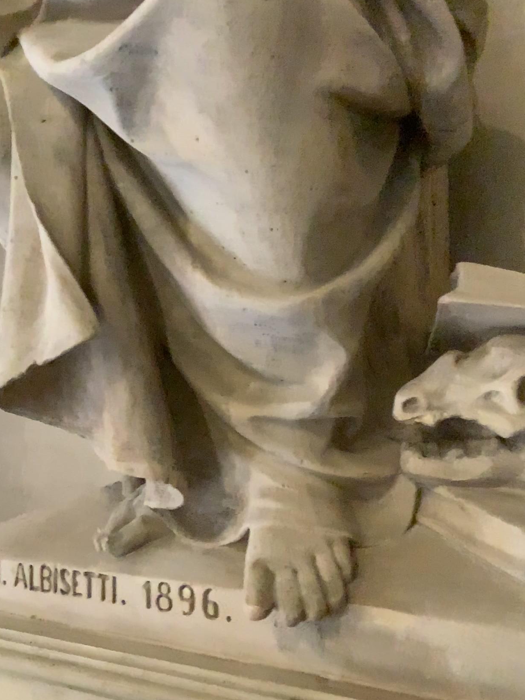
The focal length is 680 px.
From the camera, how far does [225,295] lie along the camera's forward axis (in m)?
1.19

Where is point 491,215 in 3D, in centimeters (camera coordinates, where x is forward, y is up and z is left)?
(201, 40, -68)

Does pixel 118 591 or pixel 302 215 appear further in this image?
pixel 118 591

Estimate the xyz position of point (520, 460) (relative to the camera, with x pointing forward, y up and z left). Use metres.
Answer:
(1.22, -0.20, -0.47)

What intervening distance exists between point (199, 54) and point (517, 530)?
903 millimetres

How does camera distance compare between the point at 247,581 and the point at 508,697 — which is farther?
the point at 247,581

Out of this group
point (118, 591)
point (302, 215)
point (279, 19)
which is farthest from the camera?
point (118, 591)

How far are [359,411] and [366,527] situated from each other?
0.23 meters

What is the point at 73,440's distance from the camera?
100 inches

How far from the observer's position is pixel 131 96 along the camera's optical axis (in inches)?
43.9

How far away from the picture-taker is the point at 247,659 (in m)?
1.24

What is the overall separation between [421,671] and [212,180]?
870mm

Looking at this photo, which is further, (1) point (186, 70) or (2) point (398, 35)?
(2) point (398, 35)

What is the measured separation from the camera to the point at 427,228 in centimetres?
168

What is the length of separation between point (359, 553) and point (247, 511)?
0.77 ft

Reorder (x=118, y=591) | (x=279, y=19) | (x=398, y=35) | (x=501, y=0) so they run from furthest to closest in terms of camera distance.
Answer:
(x=501, y=0), (x=118, y=591), (x=398, y=35), (x=279, y=19)

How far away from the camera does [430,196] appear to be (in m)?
1.70

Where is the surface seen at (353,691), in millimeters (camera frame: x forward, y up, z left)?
(1120, -561, -150)

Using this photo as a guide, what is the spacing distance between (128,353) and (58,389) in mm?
223

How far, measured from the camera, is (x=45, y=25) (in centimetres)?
139

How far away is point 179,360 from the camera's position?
140 centimetres

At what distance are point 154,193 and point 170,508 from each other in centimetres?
62

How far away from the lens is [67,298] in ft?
3.91
